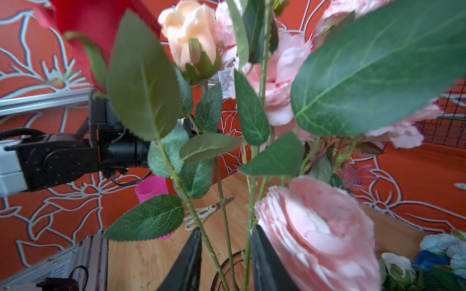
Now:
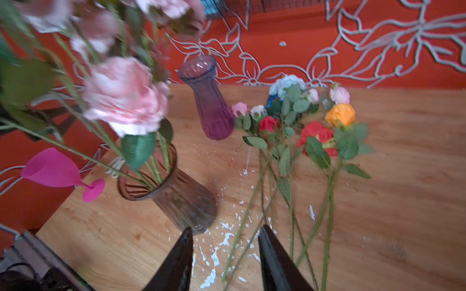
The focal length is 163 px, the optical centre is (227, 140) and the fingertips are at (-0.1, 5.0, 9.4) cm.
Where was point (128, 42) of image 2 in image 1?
[320, 150]
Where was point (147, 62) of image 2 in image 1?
[328, 177]
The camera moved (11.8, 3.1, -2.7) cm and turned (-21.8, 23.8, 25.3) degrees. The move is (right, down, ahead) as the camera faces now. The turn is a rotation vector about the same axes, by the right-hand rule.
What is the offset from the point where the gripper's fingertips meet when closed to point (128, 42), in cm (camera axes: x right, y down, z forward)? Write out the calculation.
Match in image 1: (320, 150)
Lens distortion: small
With the camera's turn undone = (320, 150) rotated by (21.8, -23.8, -25.3) degrees = (232, 65)
Shift in x = 232 − 128 = 104 px
Pixels from centre = 232 − 227 = 5 px
Depth = (focal length × move right − pixels from centre × move ahead) / shift = (163 × 11.8 − 5 × (-2.7)) / 104 = (1923.4 − (-13.5)) / 104 = 1936.9 / 104 = 18.6 cm
Right of the camera ≈ -11.3 cm
Down from the camera ≈ -10.5 cm
From the fingertips = (right, down, depth) − fingertips = (-11.3, -10.5, 18.6) − (-0.1, 5.0, 9.4) = (-11.2, -15.5, 9.2) cm
Between the fingers? no
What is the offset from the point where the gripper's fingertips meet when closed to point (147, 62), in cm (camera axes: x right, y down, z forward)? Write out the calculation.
Match in image 1: (328, 177)
Lens distortion: small
With the camera's turn undone = (328, 177) rotated by (21.8, -23.8, -25.3) degrees = (245, 87)
Shift in x = 245 − 147 = 98 px
Pixels from centre = 245 − 227 = 18 px
Depth = (focal length × move right − pixels from centre × move ahead) / shift = (163 × 11.8 − 18 × (-2.7)) / 98 = (1923.4 − (-48.6)) / 98 = 1972 / 98 = 20.1 cm
Right of the camera ≈ -9.8 cm
Down from the camera ≈ -9.0 cm
From the fingertips = (right, down, depth) − fingertips = (-9.8, -9.0, 20.1) − (-0.1, 5.0, 9.4) = (-9.7, -14.0, 10.7) cm
Between the fingers? no
